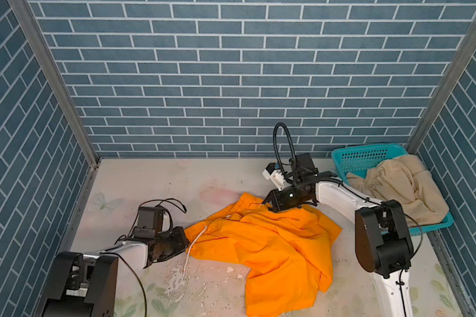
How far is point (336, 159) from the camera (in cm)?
111.2
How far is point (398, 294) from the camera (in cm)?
64.1
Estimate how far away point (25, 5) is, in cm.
85.1
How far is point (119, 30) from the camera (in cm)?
91.8
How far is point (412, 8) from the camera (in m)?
0.872
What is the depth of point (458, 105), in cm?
99.6
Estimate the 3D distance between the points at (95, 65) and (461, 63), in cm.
109.7
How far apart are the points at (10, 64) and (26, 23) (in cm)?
13.2
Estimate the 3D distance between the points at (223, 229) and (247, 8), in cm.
60.4
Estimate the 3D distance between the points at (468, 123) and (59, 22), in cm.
118.8
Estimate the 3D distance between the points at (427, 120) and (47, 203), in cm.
126.3
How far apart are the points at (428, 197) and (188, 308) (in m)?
0.773
